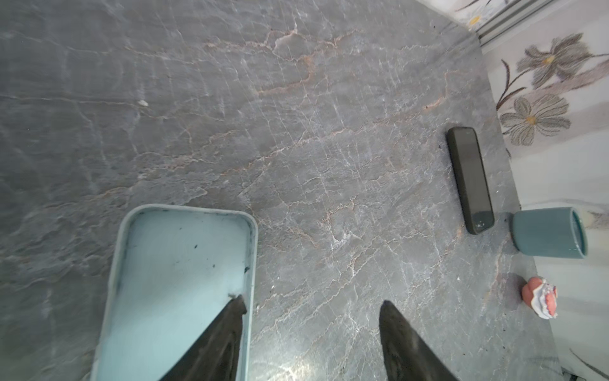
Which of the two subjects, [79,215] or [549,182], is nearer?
[79,215]

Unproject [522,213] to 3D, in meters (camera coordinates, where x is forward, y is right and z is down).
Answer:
(0.379, 0.375, 0.043)

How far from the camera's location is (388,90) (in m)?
0.265

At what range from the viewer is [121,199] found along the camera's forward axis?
12.2 cm

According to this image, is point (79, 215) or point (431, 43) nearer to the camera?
point (79, 215)

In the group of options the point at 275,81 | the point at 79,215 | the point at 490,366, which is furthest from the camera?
the point at 490,366

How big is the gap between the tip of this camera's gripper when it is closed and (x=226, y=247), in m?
0.076

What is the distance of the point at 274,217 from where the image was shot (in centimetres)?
16.5

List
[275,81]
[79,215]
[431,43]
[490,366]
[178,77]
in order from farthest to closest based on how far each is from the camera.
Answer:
[431,43] > [490,366] > [275,81] > [178,77] > [79,215]

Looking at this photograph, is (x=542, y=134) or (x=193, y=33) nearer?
(x=193, y=33)

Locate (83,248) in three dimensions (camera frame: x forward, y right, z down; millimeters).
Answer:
(111, -119, 30)

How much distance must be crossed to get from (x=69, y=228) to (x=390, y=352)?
16.2cm

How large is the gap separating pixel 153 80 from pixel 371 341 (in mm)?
257

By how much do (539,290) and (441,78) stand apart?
34.8 cm

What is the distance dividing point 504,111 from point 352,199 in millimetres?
542

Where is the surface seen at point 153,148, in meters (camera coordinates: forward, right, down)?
(0.133, -0.099, -0.023)

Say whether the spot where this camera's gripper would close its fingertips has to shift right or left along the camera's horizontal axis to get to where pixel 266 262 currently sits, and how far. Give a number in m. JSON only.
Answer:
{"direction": "left", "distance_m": 0.032}

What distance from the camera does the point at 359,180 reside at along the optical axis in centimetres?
21.6

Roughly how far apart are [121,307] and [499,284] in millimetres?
455

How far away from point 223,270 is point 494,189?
1.482ft

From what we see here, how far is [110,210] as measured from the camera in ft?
0.388

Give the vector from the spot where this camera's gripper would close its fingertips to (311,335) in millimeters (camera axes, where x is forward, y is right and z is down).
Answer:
(71, 0, 56)

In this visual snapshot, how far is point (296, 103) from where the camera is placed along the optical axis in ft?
0.631

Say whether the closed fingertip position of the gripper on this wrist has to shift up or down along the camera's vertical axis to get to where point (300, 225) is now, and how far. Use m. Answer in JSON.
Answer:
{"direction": "up", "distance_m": 0.022}

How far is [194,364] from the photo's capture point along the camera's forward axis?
6.0cm

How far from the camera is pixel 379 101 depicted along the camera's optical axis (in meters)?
0.253

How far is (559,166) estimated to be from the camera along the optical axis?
1.442 feet
